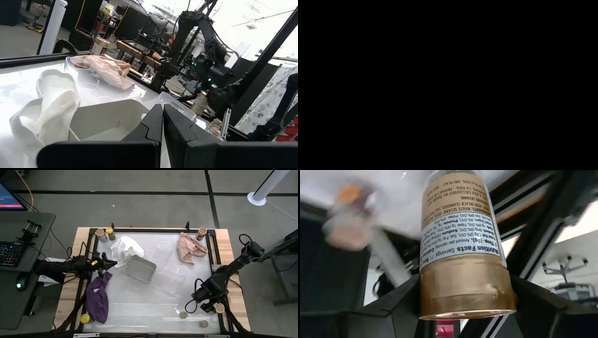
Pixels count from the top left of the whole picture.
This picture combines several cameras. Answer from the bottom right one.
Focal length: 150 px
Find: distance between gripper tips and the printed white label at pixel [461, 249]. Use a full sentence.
The straight-line distance between the gripper tips and the printed white label at pixel [461, 249] is 3.3 cm.
